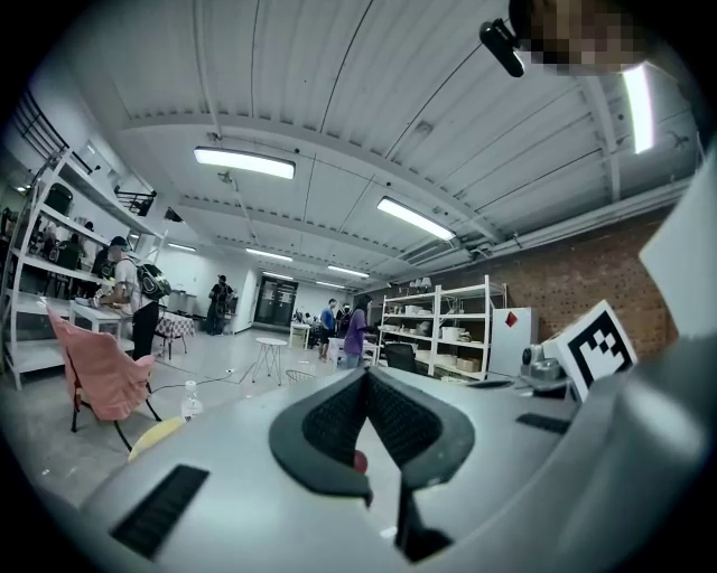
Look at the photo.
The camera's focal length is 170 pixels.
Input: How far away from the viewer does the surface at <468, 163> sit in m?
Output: It's about 1.43 m away.
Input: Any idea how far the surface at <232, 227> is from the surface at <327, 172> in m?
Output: Just about 3.26 m.
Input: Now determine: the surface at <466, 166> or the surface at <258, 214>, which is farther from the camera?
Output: The surface at <258, 214> is more distant.
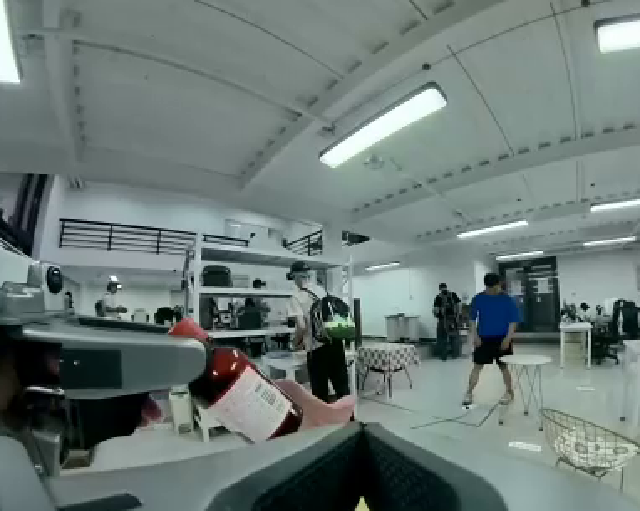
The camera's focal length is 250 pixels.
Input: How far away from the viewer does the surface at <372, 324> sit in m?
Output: It's about 5.71 m away.
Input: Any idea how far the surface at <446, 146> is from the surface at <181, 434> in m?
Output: Just about 4.13 m.
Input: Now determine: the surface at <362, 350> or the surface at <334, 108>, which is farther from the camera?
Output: The surface at <362, 350> is more distant.
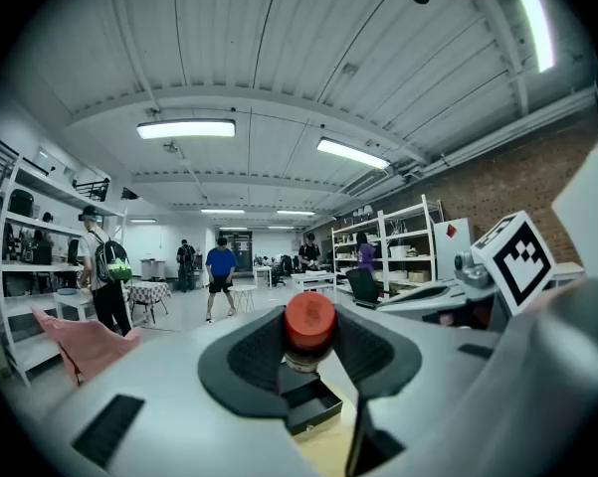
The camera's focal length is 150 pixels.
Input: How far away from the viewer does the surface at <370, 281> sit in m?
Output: It's about 1.93 m away.
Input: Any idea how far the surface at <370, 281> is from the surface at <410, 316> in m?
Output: Just about 2.07 m.
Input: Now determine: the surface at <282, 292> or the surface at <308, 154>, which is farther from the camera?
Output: The surface at <282, 292> is more distant.
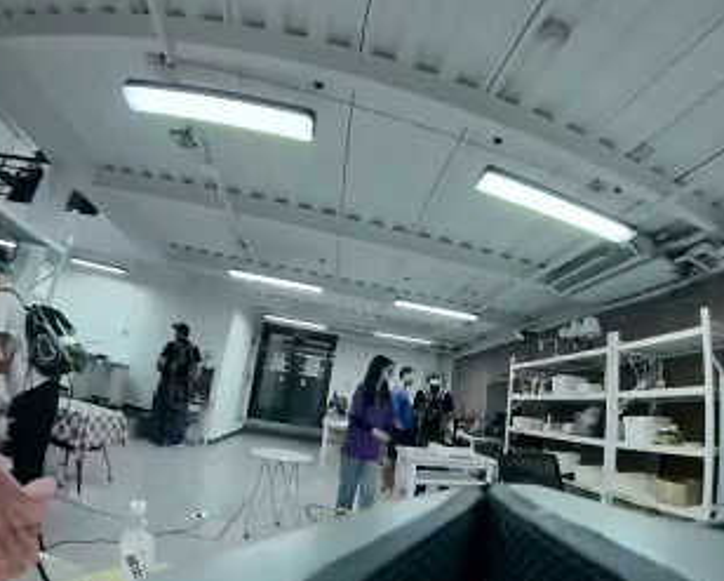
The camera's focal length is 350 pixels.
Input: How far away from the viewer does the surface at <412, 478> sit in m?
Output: It's about 2.67 m away.
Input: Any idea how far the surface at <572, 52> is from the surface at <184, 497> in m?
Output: Just about 4.49 m.
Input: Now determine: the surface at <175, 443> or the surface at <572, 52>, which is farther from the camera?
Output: The surface at <175, 443> is more distant.
